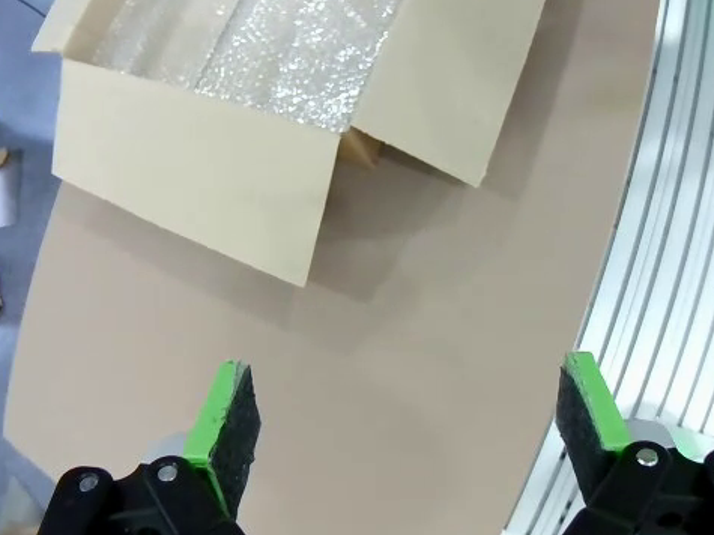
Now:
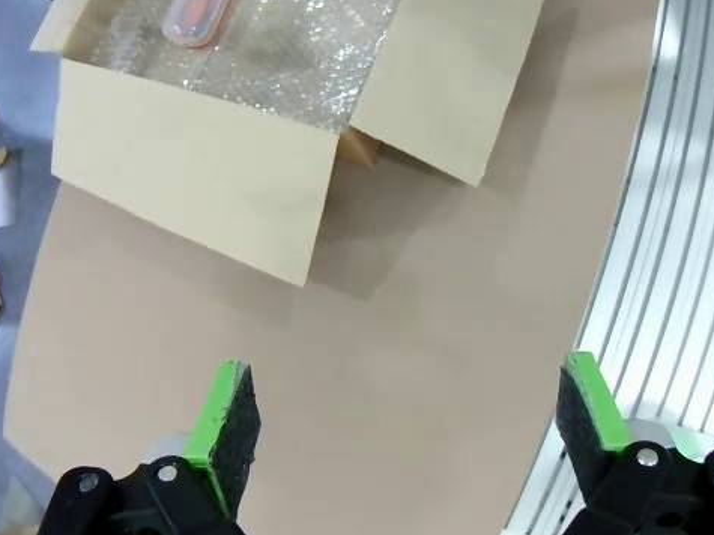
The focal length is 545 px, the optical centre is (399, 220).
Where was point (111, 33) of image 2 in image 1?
[113, 34]
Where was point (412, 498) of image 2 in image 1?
[412, 498]
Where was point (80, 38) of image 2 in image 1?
[81, 38]
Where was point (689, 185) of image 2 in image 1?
[688, 187]
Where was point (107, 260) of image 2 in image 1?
[108, 260]
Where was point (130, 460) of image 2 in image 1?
[129, 460]
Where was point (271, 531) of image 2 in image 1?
[271, 531]
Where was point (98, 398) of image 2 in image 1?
[98, 399]
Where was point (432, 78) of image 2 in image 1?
[433, 80]
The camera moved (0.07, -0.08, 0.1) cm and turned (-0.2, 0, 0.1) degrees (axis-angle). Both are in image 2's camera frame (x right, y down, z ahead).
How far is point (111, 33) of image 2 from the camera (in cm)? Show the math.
In image 1: (113, 34)
Lens distortion: too large to triangulate
Depth by eye ≈ 55.0 cm
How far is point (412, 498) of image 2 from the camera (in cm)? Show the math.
In image 1: (412, 498)
Lens distortion: too large to triangulate
Depth by eye ≈ 44.7 cm
